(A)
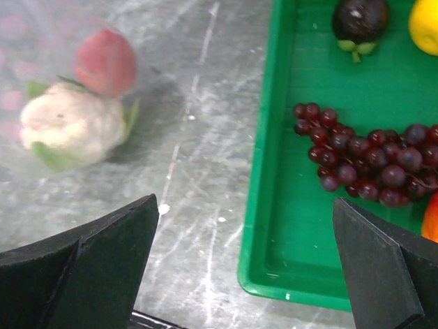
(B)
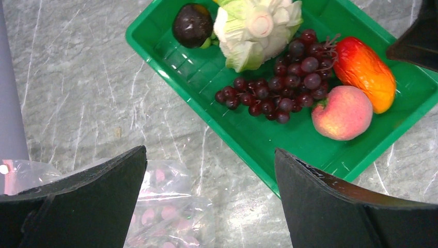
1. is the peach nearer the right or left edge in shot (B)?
right
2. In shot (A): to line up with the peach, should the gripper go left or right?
left
